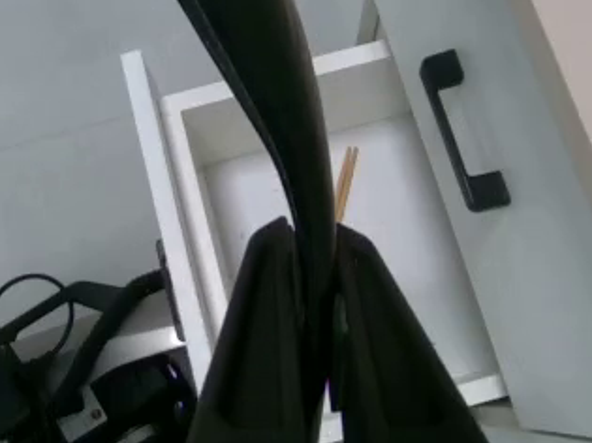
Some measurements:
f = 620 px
Operator: The surface at (457, 72) — depth? A rough figure will do.
Robot: about 36 centimetres
Operator: If I'm looking through this camera, how far away is the surface at (183, 278)? A rough figure will do.
Robot: about 46 centimetres
Operator: Less than 80 centimetres between the lens and the open white drawer at (232, 203)?
Robot: yes
Operator: What distance separates the surface at (96, 259) from the camera? A rough figure will do.
Robot: about 96 centimetres
Operator: What's the depth to the surface at (53, 70)? A rough figure will do.
Robot: about 104 centimetres
Operator: I want to know how far the surface at (482, 25) is from the camera. A rough figure will do.
Robot: about 32 centimetres
Operator: What distance separates the surface at (15, 21) from the camera? A rough figure will do.
Robot: about 107 centimetres
